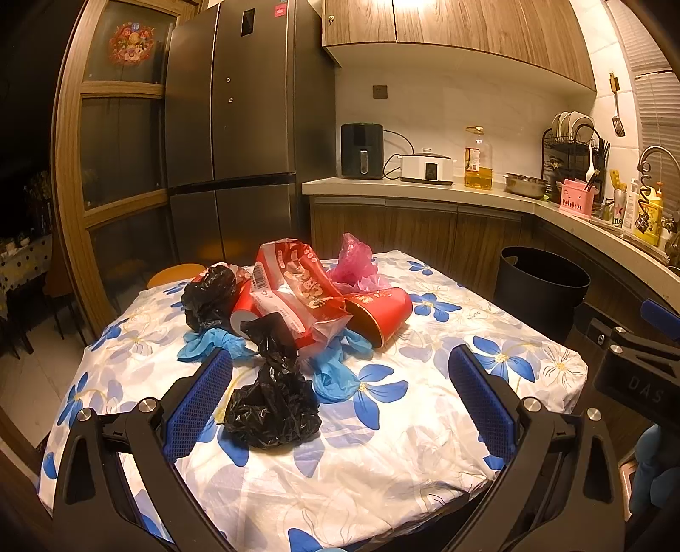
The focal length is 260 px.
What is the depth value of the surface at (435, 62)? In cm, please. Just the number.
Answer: 103.2
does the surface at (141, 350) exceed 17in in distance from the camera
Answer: nope
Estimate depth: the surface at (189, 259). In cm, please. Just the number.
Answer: 121.1
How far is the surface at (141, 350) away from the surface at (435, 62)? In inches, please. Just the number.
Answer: 67.9
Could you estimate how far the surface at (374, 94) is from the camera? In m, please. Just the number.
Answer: 1.270
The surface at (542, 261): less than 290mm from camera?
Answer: nope
